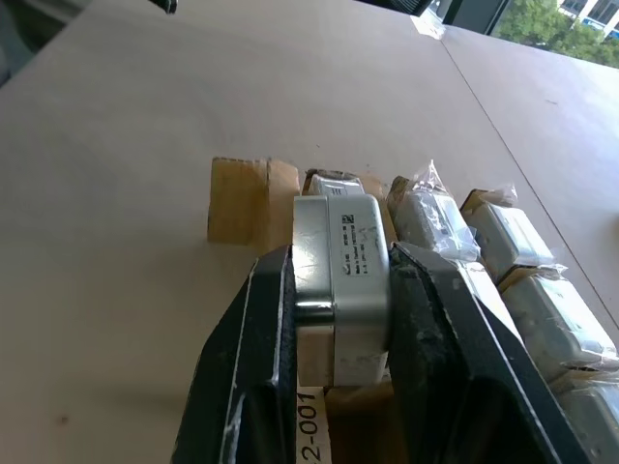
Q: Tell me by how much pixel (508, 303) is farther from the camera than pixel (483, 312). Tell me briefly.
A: Close to 9.2 cm.
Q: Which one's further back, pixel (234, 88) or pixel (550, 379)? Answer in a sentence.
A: Pixel (234, 88) is deeper.
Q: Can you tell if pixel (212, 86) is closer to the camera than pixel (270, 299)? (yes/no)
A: No.
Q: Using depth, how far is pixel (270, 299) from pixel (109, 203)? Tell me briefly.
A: About 14.9 cm apart.
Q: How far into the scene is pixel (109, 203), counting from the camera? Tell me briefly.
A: Maybe 18.8 cm.
